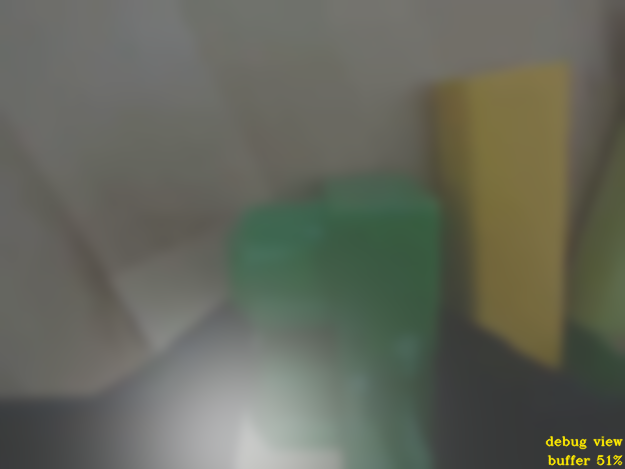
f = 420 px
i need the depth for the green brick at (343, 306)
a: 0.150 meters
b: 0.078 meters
b
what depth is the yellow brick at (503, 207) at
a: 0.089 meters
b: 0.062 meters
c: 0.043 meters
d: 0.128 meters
a
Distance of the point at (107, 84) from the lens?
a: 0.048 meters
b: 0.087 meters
b
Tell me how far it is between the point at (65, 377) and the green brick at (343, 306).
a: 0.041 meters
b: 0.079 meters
b
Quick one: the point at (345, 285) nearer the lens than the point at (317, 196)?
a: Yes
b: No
a
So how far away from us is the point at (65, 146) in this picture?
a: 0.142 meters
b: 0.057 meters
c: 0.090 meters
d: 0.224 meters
c
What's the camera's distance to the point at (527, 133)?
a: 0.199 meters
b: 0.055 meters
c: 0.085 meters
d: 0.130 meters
c
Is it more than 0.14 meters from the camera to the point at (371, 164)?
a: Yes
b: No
b
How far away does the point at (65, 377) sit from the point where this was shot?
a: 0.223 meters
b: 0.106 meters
b
